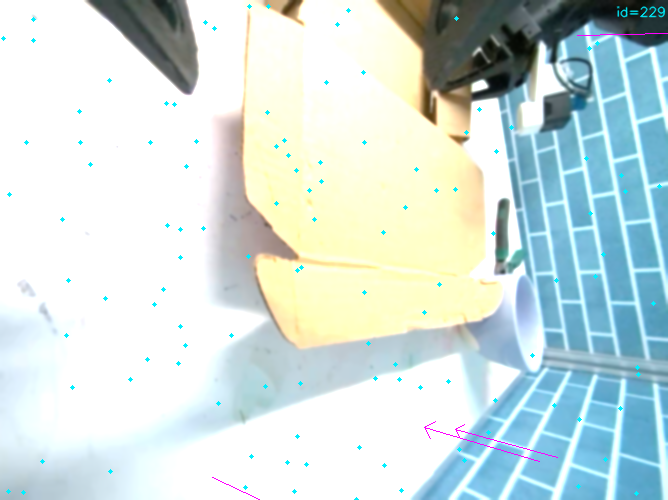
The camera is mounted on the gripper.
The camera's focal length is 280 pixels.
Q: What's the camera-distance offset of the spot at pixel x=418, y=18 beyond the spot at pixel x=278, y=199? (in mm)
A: 231 millimetres
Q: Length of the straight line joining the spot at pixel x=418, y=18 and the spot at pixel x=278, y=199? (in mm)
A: 384 millimetres
